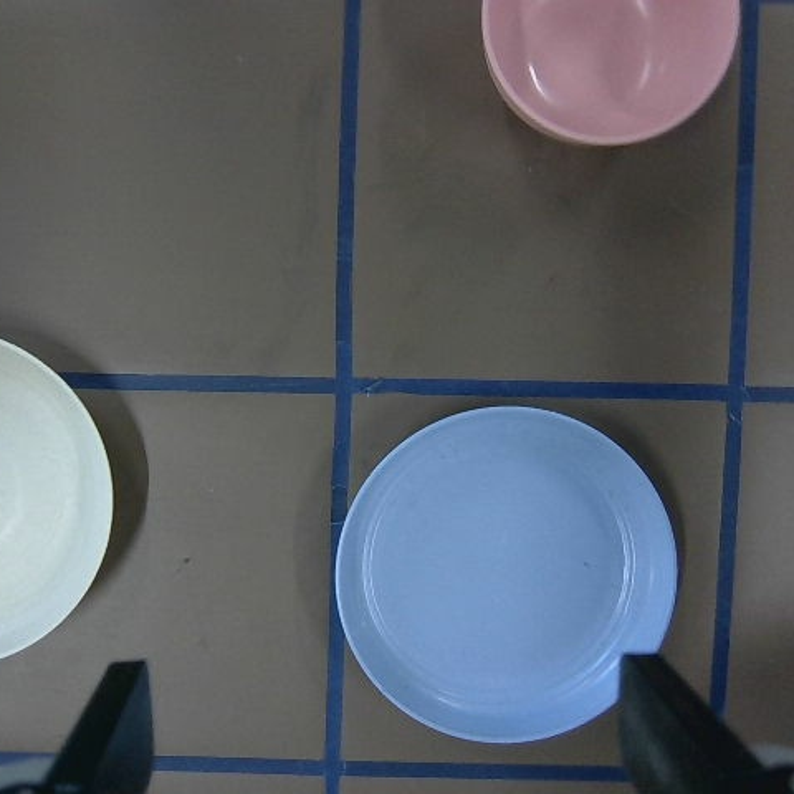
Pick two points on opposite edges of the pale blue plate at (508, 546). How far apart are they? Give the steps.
Actual span ~ 20.2 cm
Edges: (399, 705), (610, 441)
Apparent span = sqrt((610 - 399)**2 + (705 - 441)**2) = 338 px
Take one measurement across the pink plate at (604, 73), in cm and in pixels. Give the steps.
Actual span ~ 12.8 cm
Edges: (492, 72), (723, 72)
Apparent span = 723 - 492 = 231 px
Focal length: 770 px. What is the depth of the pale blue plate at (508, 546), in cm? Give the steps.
Depth = focal length * actual span / apparent span = 770 * 20.2 / 338 = 46.0 cm
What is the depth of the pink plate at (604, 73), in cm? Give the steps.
Depth = focal length * actual span / apparent span = 770 * 12.8 / 231 = 42.7 cm
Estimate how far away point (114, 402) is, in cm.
47.5
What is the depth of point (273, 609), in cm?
48.0
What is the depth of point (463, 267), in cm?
47.0
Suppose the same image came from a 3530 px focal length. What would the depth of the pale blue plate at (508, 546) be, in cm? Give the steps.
Depth = focal length * actual span / apparent span = 3530 * 20.2 / 338 = 211.0 cm
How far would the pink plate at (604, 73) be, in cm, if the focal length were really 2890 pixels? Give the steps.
Depth = focal length * actual span / apparent span = 2890 * 12.8 / 231 = 160.1 cm
